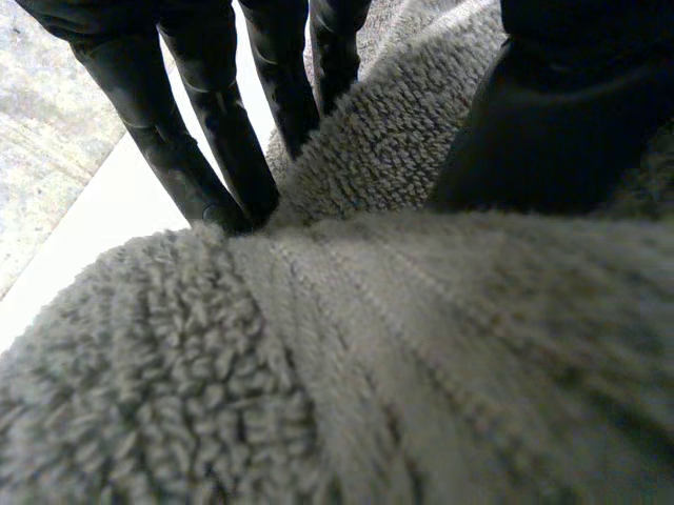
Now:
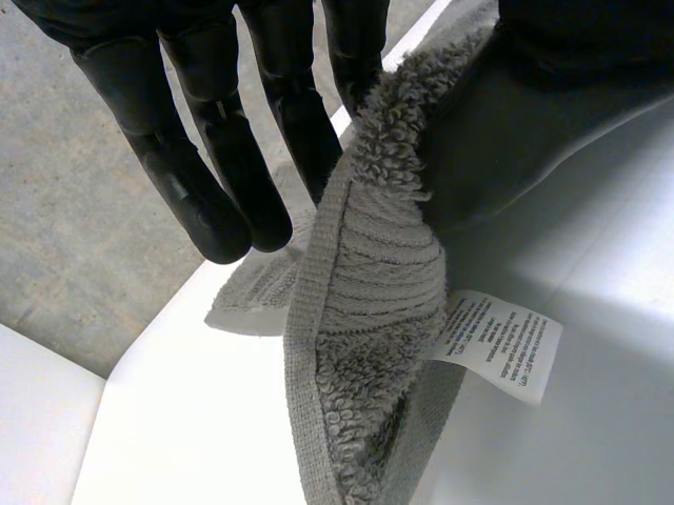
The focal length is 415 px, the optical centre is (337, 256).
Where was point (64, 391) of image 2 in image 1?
out of view
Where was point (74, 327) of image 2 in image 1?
out of view
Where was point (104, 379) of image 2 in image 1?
out of view
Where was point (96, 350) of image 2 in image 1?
out of view
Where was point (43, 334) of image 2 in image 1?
out of view
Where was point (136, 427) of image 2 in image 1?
out of view
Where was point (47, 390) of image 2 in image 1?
out of view
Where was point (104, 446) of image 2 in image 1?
out of view
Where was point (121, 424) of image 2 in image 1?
out of view
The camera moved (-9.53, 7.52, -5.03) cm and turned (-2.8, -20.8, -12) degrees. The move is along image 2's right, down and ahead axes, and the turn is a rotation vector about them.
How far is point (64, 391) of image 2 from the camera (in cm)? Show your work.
Same point in image 1: out of view, so can't triangulate
Depth by eye ~ 51.9 cm
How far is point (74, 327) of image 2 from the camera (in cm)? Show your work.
Same point in image 1: out of view, so can't triangulate
Depth by eye ~ 59.6 cm
